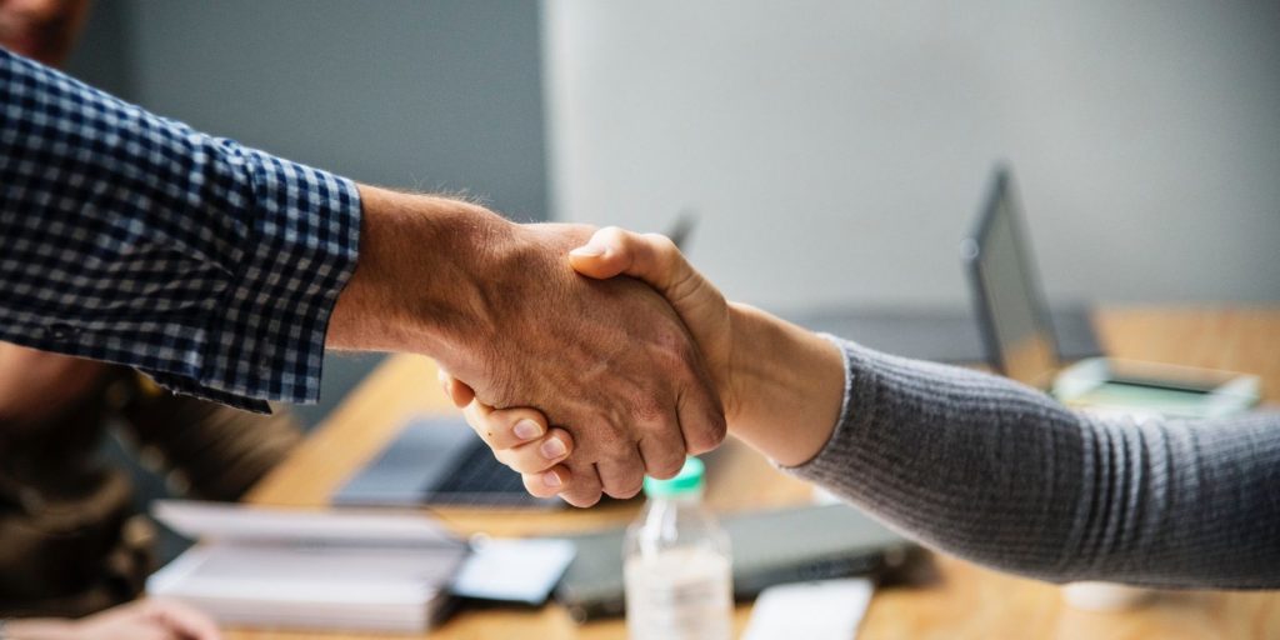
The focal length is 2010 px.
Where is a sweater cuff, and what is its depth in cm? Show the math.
Pixel: (846, 420)
Edge pixels: (821, 483), (860, 348)
Size in the image = √((860 - 821)² + (483 - 348)²) = 141 px
Actual size ≈ 6.9 cm
Depth = focal length · actual size / size in the image = 2010 · 6.9 / 141 = 98.4 cm
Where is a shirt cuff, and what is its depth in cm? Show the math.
Pixel: (279, 286)
Edge pixels: (241, 408), (315, 169)
Size in the image = √((315 - 241)² + (408 - 169)²) = 250 px
Actual size ≈ 11.1 cm
Depth = focal length · actual size / size in the image = 2010 · 11.1 / 250 = 89.2 cm
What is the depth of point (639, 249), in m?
0.997
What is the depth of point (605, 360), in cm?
99.8
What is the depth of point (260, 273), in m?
0.886
